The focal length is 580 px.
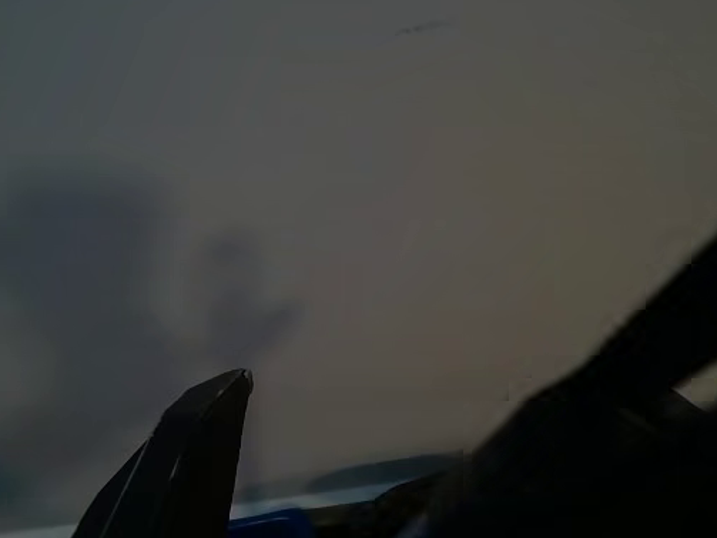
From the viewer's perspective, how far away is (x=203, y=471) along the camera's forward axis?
8.6 centimetres

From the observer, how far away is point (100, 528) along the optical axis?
0.231 feet

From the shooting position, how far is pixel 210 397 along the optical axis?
93mm

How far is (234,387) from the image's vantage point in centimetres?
10.0

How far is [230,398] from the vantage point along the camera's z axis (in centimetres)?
9.9

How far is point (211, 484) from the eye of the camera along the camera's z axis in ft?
0.294

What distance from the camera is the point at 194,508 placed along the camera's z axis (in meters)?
0.083

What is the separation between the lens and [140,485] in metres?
0.076
